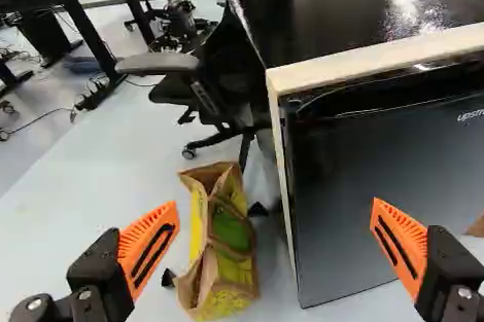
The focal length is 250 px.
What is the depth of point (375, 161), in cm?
29.8
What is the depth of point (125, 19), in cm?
310.5
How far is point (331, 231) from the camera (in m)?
0.412
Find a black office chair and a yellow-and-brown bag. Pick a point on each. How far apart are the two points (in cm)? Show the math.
Black office chair: at (227, 76), depth ~ 73.6 cm
Yellow-and-brown bag: at (227, 247), depth ~ 75.2 cm
Difference in the image plane ~ 51.9 cm
Depth difference = 75.2 - 73.6 = 1.6 cm
Distance = sqrt(difference in the image plane**2 + depth difference**2) = sqrt(51.9**2 + 1.6**2) = 51.9 cm
